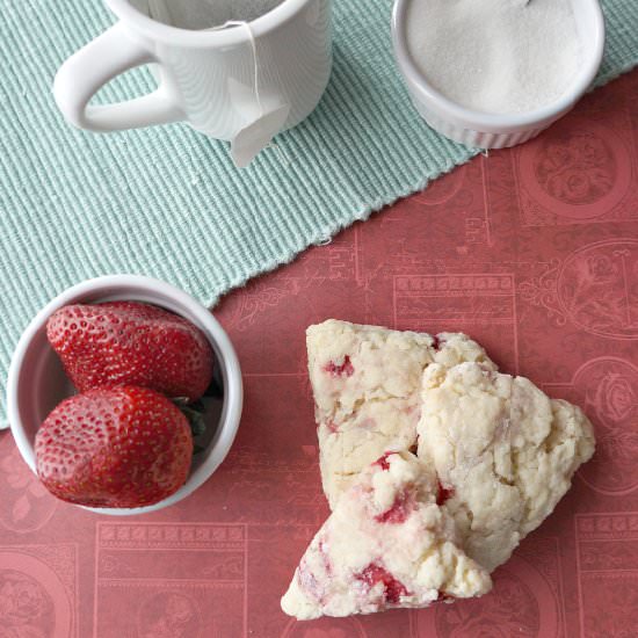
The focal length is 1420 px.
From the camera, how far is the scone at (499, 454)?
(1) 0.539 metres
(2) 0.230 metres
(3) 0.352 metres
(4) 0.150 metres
(1) 0.539 metres
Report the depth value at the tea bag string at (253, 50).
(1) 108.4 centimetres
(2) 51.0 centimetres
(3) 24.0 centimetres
(2) 51.0 centimetres
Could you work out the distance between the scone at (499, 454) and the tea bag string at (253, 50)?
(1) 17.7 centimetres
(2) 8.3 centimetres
(1) 17.7 centimetres
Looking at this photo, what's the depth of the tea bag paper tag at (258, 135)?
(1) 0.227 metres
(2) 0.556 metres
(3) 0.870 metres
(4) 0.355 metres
(2) 0.556 metres
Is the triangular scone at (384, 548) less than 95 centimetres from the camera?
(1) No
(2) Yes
(2) Yes
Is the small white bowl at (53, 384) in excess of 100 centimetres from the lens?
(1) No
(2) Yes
(1) No
